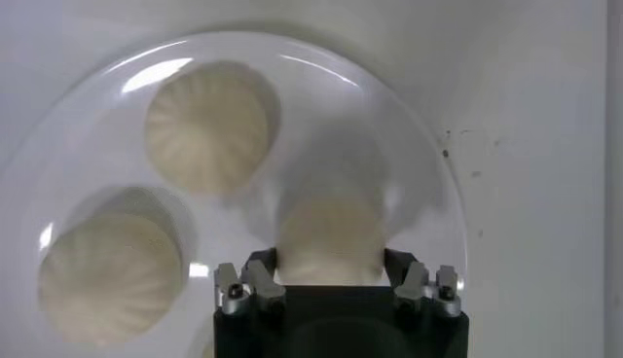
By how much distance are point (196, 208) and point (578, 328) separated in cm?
32.1

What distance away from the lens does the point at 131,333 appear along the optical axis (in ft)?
0.678

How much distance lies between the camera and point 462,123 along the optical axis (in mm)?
257

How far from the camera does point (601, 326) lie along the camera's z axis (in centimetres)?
26.3

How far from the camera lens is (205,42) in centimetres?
20.9

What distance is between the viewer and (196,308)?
229mm

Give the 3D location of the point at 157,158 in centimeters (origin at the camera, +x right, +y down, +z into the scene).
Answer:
(-10.5, -1.5, 21.1)

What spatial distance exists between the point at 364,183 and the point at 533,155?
14.7 cm

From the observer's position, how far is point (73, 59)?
8.89 inches

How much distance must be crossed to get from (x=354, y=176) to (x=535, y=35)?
0.197 meters

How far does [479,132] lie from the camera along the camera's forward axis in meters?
0.258

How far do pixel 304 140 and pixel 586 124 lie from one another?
241mm

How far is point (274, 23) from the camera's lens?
24.2 cm

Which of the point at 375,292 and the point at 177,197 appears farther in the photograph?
the point at 177,197

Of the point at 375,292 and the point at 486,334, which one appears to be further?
the point at 486,334

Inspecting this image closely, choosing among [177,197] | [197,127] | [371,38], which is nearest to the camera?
[197,127]

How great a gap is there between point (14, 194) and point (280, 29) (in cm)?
20.9

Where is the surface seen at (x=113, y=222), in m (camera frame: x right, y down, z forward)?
(-0.137, 0.028, 0.215)

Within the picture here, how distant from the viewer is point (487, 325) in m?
0.253

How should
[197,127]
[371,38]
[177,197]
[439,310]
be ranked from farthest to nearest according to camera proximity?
[371,38], [177,197], [197,127], [439,310]

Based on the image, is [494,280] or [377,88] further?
[494,280]

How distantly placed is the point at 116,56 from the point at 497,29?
0.983ft

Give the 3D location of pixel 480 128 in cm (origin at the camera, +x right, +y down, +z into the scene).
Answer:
(13.5, -4.2, 25.8)
